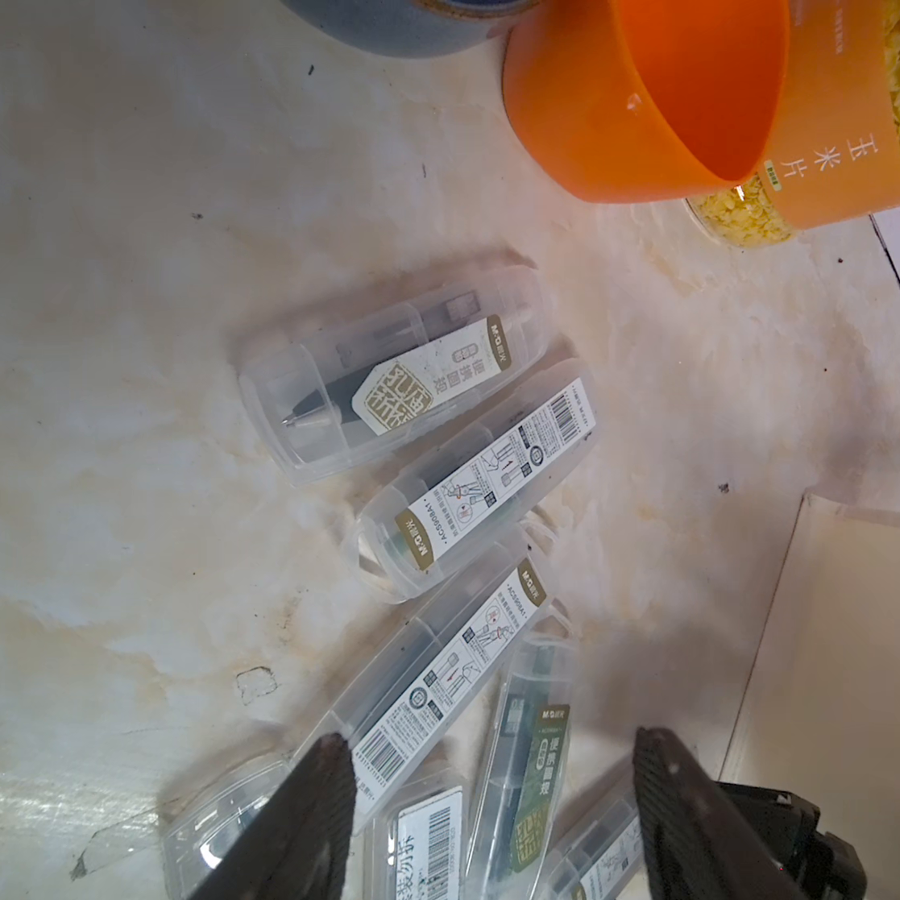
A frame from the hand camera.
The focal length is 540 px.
You point straight at the orange cup after moving 0.051 meters to the right and 0.112 meters up.
The gap between the jaw tips and the barcode label located at column 559, row 404 is about 0.173 meters.
The z-distance from the camera to the orange cup is 0.182 meters.
